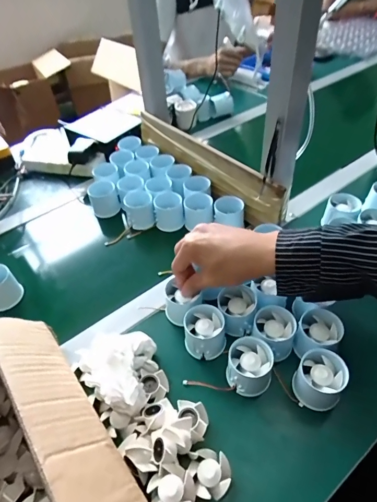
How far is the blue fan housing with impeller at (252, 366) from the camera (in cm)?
41.6
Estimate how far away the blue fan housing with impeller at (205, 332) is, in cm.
44.6
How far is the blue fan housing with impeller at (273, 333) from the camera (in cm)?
44.0
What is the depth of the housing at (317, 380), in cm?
39.9
